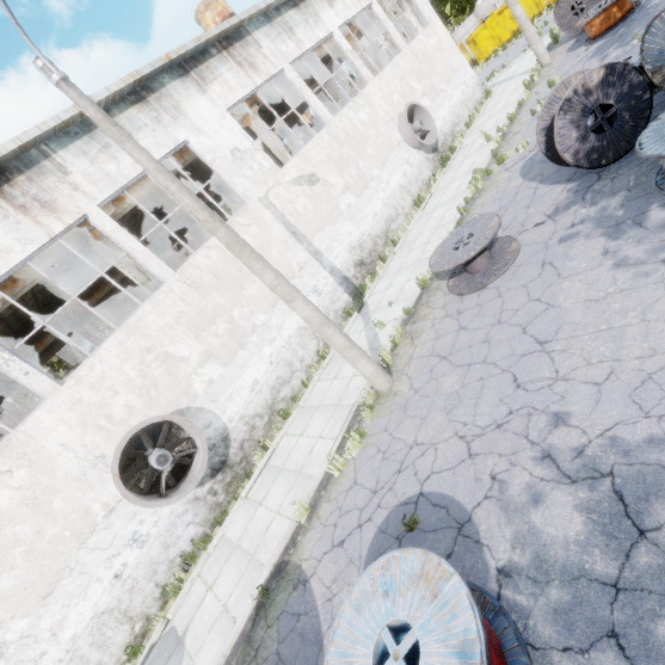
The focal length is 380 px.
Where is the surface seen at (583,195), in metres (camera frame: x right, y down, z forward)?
(5.85, -3.20, 8.66)

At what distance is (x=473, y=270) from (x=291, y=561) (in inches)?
305

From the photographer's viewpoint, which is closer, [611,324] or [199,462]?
[611,324]

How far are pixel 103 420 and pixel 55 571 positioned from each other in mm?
3317

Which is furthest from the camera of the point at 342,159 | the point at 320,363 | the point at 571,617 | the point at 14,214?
the point at 342,159

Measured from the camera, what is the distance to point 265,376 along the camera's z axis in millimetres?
12376

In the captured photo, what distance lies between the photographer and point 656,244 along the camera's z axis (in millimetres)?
6160

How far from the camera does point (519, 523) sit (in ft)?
15.8

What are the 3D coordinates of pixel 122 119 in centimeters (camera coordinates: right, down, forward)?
(-614, -623, 1132)

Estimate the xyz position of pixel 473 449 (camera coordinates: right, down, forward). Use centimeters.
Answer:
(228, 188, 611)

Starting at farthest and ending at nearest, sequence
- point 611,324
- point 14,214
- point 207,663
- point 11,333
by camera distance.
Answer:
point 11,333, point 14,214, point 207,663, point 611,324

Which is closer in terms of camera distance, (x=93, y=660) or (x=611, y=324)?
(x=611, y=324)

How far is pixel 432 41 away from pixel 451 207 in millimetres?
13524

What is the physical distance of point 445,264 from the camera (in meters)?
9.39

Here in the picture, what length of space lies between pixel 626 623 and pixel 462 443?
3.03m

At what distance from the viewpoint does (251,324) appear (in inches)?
489

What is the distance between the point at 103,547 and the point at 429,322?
31.7 ft

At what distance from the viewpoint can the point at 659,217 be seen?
6.49 meters

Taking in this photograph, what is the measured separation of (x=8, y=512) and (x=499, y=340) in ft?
36.3

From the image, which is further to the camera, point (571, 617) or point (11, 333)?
point (11, 333)

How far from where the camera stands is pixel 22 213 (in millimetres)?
9649

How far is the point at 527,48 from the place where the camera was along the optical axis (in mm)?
25008

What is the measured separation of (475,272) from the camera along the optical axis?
380 inches
